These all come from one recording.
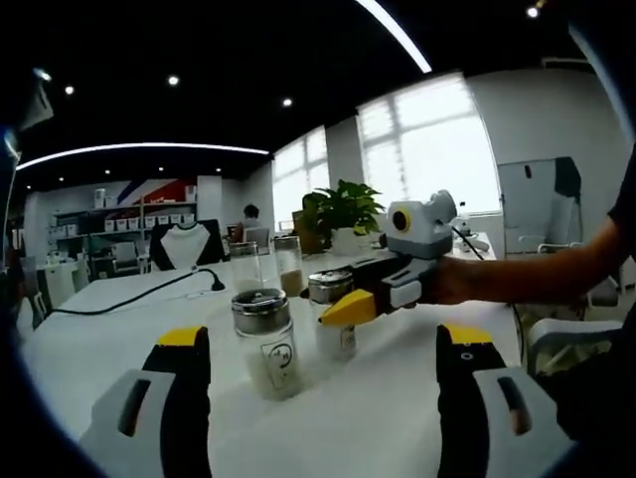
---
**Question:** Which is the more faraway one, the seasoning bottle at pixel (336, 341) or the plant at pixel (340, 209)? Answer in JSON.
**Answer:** {"estimate": "plant"}

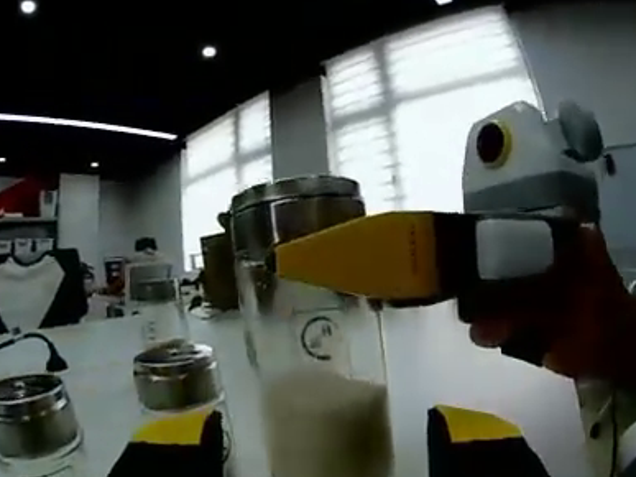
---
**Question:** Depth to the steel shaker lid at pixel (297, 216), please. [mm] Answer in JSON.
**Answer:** {"estimate_mm": 110}

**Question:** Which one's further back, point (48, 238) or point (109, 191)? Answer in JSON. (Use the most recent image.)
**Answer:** {"estimate": "point (109, 191)"}

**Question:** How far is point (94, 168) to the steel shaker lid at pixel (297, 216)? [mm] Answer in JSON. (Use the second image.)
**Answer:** {"estimate_mm": 5691}

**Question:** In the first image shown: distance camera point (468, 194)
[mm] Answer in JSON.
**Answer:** {"estimate_mm": 1836}

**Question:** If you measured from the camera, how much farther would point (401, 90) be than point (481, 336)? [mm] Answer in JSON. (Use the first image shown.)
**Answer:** {"estimate_mm": 2100}

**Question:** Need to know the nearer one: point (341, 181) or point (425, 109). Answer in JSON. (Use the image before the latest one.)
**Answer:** {"estimate": "point (341, 181)"}

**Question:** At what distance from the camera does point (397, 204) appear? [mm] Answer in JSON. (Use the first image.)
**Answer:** {"estimate_mm": 227}

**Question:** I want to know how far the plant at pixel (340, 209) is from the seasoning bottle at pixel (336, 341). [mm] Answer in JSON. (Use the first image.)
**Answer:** {"estimate_mm": 812}

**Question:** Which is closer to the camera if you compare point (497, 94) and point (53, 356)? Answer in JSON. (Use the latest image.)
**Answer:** {"estimate": "point (53, 356)"}

